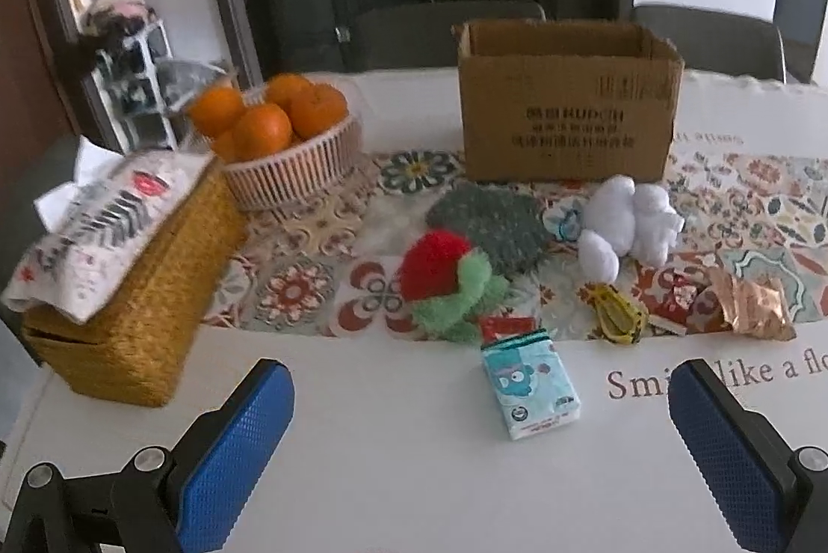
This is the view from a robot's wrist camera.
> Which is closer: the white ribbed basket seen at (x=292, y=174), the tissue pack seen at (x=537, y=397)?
The tissue pack
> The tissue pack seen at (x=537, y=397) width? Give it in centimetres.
5.2 cm
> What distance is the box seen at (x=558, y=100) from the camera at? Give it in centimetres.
45.2 cm
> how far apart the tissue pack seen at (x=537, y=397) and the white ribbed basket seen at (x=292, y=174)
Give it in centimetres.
36.7 cm
